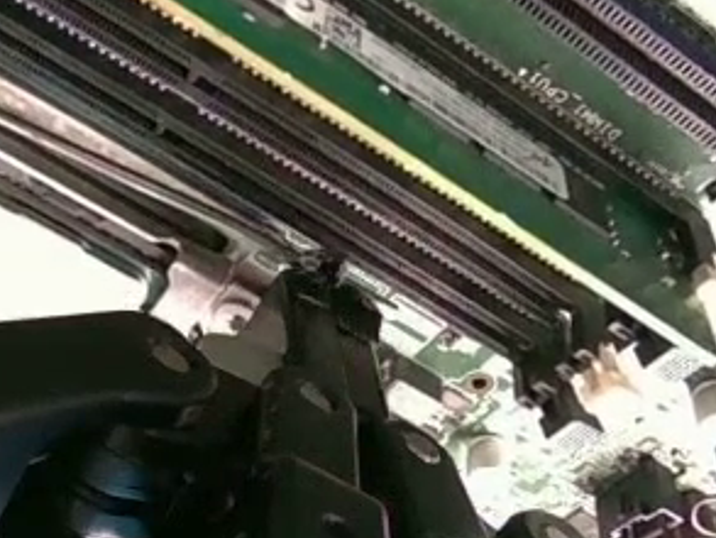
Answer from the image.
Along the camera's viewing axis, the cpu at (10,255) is 157 mm out.
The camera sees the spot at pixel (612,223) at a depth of 134 mm.
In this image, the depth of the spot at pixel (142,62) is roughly 138 mm.
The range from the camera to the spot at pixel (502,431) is 184 mm.
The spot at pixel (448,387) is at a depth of 178 mm.
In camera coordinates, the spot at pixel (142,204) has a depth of 157 mm.
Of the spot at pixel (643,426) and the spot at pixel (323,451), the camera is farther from the spot at pixel (643,426).
